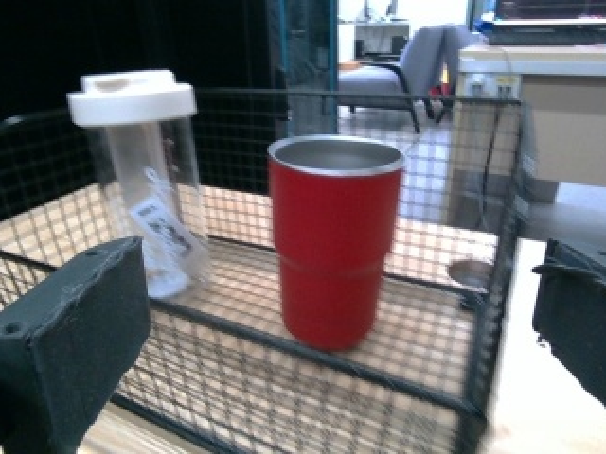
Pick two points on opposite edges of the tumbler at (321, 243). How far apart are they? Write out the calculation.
Physical span ≈ 7.3 cm
Edges: (273, 243), (391, 243)
Span in the image = 391 - 273 = 118 px
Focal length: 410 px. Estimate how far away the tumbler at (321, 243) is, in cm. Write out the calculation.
Depth = focal length · physical span / span in the image = 410 · 7.3 / 118 = 25.4 cm
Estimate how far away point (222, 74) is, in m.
1.40
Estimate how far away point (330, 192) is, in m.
0.22
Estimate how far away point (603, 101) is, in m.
1.25
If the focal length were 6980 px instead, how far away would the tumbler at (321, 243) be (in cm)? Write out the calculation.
Depth = focal length · physical span / span in the image = 6980 · 7.3 / 118 = 431.8 cm
